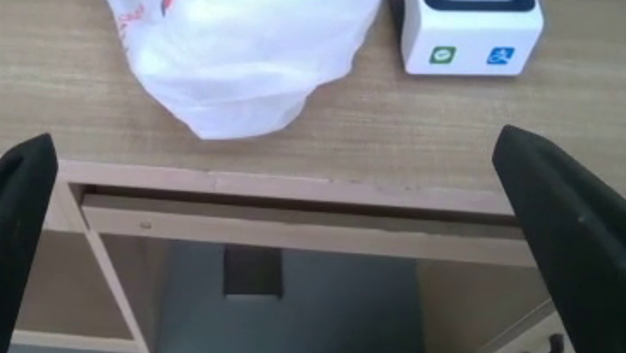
The photo places the spot at pixel <599, 143> at a depth of 45.7 centimetres.
Between the spot at pixel <594, 279> and the spot at pixel <198, 346>, the object deeper in the scene is the spot at pixel <198, 346>.
In camera coordinates, the spot at pixel <477, 250> has a depth of 53.8 centimetres.
The distance from the camera to the spot at pixel <188, 59> is 34.7 centimetres.
The distance between the lens and the spot at pixel <174, 55> is 34.8 centimetres.
The estimated depth of the spot at pixel <437, 266> from the camera is 106.1 centimetres.
The segment joining the spot at pixel <198, 346> and the spot at pixel <599, 143> has a length of 76.7 centimetres.
